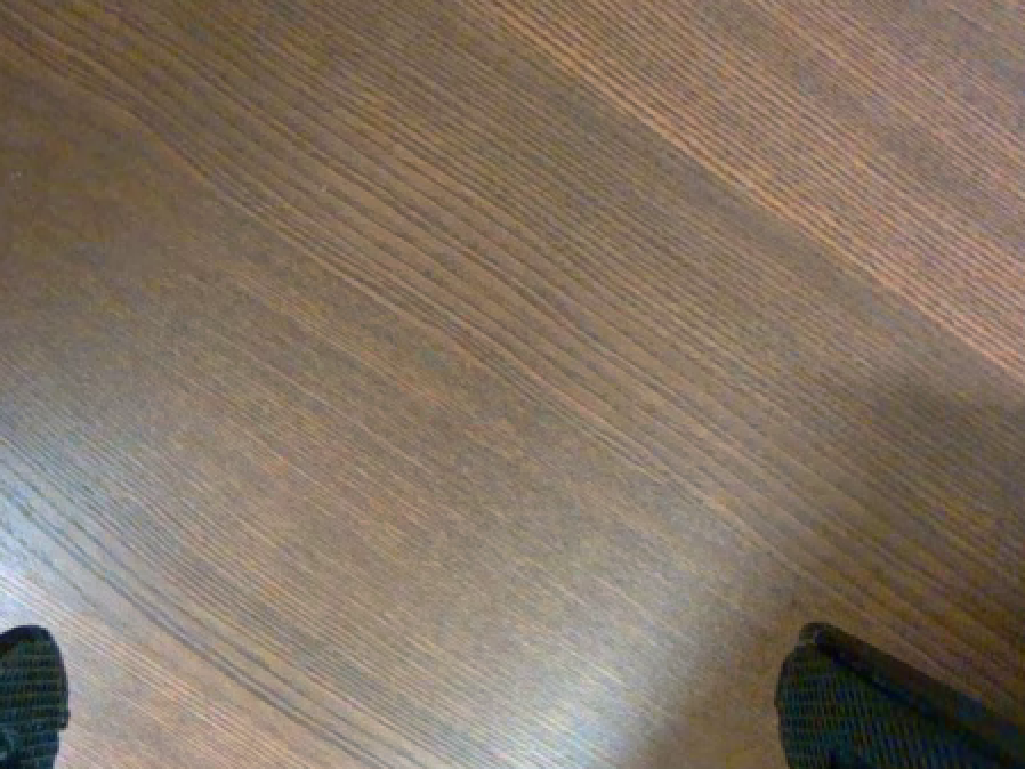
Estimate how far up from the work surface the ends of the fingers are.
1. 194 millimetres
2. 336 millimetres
1
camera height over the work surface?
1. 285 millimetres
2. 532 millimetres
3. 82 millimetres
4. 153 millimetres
1
